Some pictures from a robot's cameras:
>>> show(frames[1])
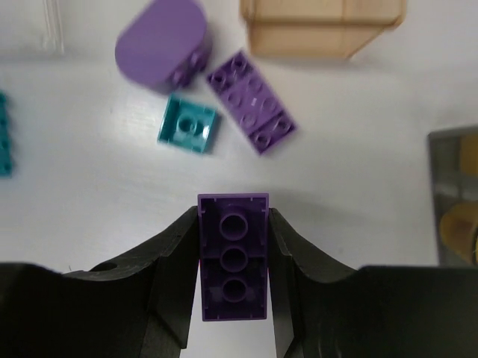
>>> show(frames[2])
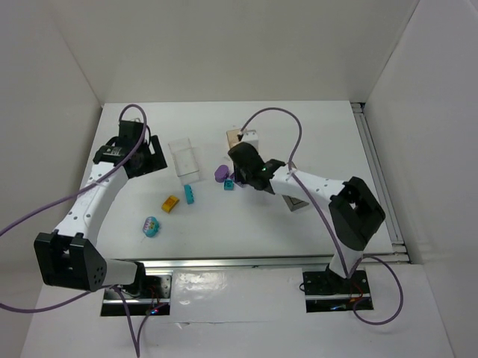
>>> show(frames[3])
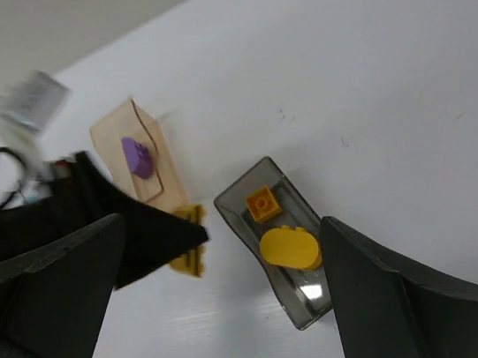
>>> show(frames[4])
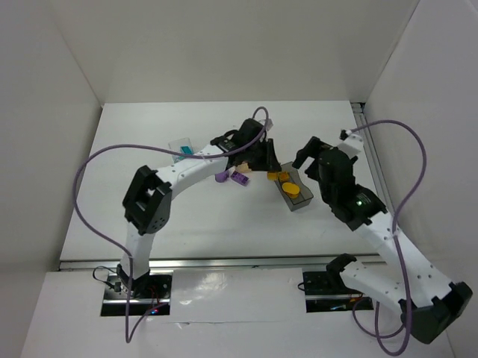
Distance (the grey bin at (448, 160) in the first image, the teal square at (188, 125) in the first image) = 18.5 cm
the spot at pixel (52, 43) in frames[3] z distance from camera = 61.9 cm
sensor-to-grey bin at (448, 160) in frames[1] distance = 20.9 cm
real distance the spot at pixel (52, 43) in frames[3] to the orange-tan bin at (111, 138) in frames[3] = 25.2 cm
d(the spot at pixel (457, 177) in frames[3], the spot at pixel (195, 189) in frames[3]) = 30.6 cm
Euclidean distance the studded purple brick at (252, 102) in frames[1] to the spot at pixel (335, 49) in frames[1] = 6.6 cm
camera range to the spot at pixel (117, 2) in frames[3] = 57.6 cm
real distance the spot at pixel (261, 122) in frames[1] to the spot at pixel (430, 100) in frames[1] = 12.4 cm
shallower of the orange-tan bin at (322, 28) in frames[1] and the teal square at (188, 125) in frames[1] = the orange-tan bin
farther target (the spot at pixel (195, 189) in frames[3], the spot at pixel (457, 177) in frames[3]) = the spot at pixel (195, 189) in frames[3]
